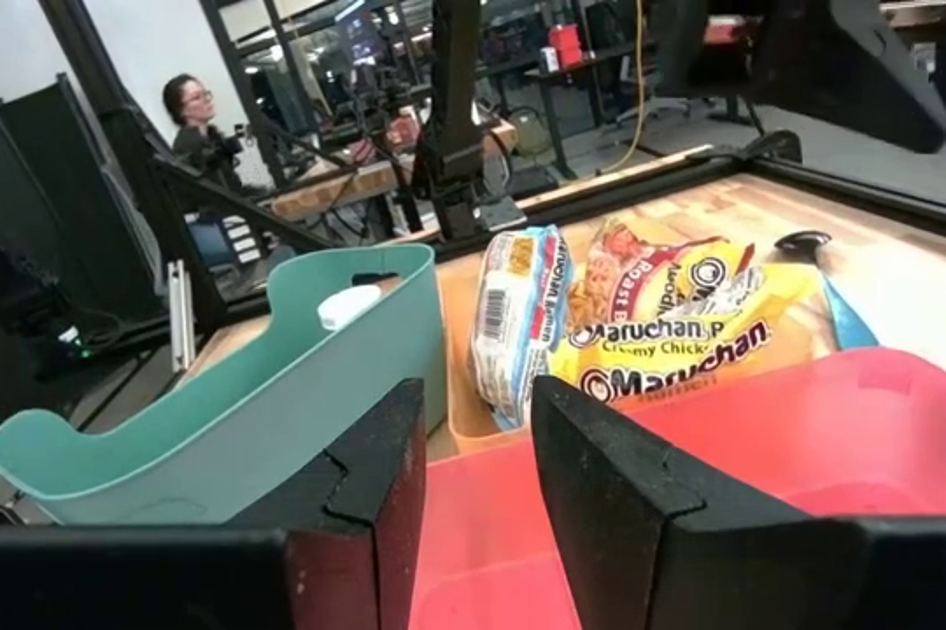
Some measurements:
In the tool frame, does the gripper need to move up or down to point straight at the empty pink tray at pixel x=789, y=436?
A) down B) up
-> A) down
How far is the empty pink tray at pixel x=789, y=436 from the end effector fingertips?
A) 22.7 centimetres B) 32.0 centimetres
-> A) 22.7 centimetres
